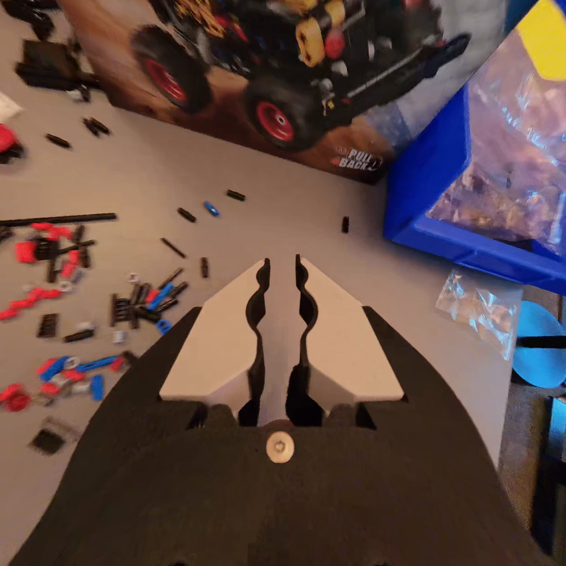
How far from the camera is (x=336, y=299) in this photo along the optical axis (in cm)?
9.9

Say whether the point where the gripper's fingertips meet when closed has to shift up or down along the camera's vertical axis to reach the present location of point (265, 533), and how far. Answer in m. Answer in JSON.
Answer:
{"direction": "down", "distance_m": 0.056}

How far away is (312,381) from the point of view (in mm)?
72

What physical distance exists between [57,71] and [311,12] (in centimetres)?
22.3

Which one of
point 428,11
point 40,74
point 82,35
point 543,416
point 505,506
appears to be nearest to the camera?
point 505,506

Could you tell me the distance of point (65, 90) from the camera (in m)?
0.208

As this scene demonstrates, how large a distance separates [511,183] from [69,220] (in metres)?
0.354

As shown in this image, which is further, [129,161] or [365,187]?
[365,187]

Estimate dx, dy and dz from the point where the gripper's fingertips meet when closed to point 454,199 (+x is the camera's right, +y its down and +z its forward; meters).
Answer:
(0.154, -0.061, 0.062)

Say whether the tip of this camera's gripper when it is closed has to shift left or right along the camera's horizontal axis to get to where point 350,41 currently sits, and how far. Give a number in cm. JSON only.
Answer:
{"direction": "right", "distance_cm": 4.0}

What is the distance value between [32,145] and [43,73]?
0.066 metres

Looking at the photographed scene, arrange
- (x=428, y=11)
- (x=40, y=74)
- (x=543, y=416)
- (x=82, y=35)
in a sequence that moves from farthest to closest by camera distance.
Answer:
(x=543, y=416) → (x=40, y=74) → (x=82, y=35) → (x=428, y=11)

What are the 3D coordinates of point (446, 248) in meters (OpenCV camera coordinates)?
(0.137, -0.029, 0.199)

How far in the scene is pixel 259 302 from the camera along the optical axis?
0.103 meters

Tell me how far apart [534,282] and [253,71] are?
293mm

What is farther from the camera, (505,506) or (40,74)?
(40,74)

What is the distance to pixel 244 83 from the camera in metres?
0.175

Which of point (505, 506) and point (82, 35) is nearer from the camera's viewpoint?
point (505, 506)

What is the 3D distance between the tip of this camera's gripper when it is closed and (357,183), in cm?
15.2

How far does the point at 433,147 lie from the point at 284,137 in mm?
120

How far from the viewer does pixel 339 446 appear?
0.162 feet

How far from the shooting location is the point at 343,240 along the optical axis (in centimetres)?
22.8

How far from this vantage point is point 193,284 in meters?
0.190

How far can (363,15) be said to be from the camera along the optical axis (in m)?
0.130

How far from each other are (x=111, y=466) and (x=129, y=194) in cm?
20.7

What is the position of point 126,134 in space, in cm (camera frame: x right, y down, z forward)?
(-13.9, -13.1, 21.0)

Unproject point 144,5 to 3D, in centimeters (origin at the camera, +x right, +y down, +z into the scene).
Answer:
(-8.3, -16.7, 14.3)
